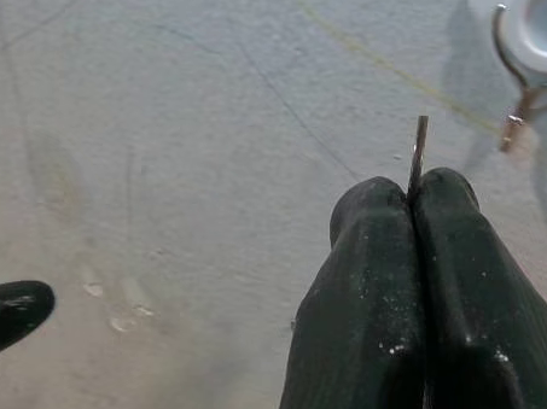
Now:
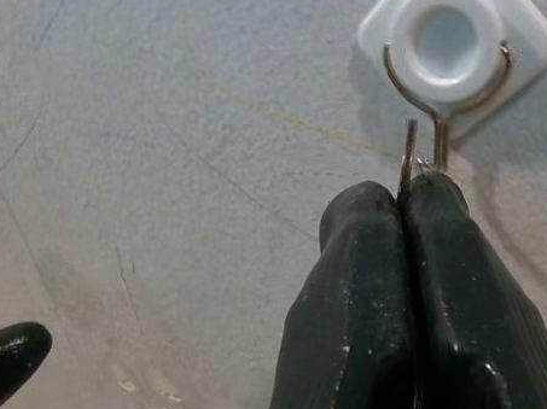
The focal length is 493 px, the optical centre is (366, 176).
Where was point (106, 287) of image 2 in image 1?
[104, 184]
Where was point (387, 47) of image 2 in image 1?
[500, 9]
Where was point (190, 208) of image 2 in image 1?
[230, 121]
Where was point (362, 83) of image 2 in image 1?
[458, 38]
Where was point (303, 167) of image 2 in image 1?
[368, 105]
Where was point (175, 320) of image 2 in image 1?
[173, 231]
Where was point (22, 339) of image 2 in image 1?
moved
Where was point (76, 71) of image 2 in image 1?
out of view
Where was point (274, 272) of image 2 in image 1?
[301, 201]
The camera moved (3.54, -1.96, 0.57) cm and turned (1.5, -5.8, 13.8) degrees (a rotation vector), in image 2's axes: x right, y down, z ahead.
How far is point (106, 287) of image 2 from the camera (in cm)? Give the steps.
Match in image 1: (104, 184)
Lens distortion: small
With the camera's turn undone = (104, 184) rotated by (-1.5, 5.8, -13.8) degrees = (174, 250)
Disparity in x = 174 - 106 = 68 px
Pixels from centre = 174 - 366 = -192 px
Depth = (focal length * move right - pixels from centre * move ahead) / disparity = (493 * 3.54 - (-192) * 0.57) / 68 = (1745.22 - (-109.44)) / 68 = 1854.66 / 68 = 27.3 cm
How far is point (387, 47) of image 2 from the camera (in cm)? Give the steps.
Match in image 1: (500, 9)
Lens distortion: small
With the camera's turn undone = (500, 9) rotated by (-1.5, 5.8, -13.8) degrees = (510, -15)
Disparity in x = 510 - 387 = 123 px
Pixels from centre = 510 - 366 = 144 px
Depth = (focal length * move right - pixels from centre * move ahead) / disparity = (493 * 3.54 - 144 * 0.57) / 123 = (1745.22 - 82.08) / 123 = 1663.14 / 123 = 13.5 cm
